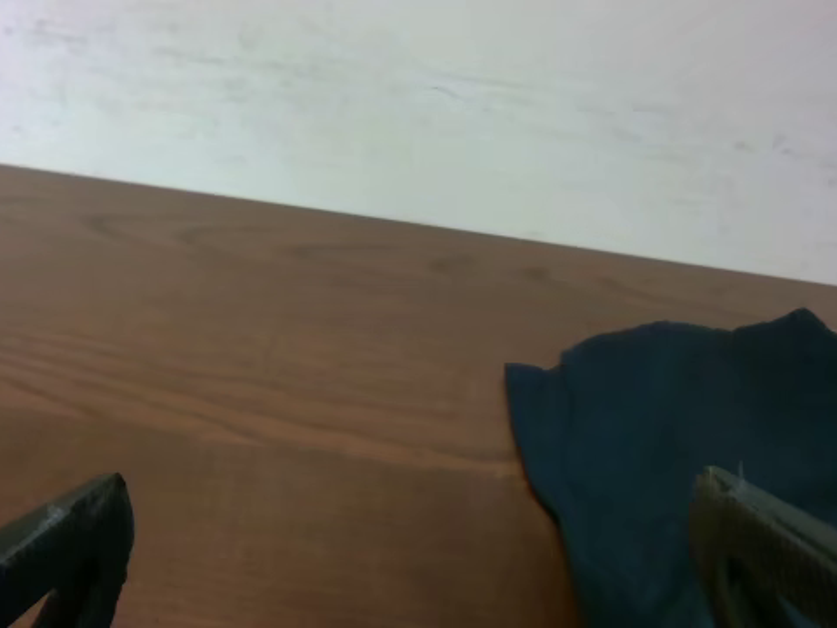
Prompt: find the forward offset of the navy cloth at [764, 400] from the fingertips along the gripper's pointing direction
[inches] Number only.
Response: 9.7

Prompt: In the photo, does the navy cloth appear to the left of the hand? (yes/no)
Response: No

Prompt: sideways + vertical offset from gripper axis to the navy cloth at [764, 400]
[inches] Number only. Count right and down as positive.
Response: (9.3, 5.4)

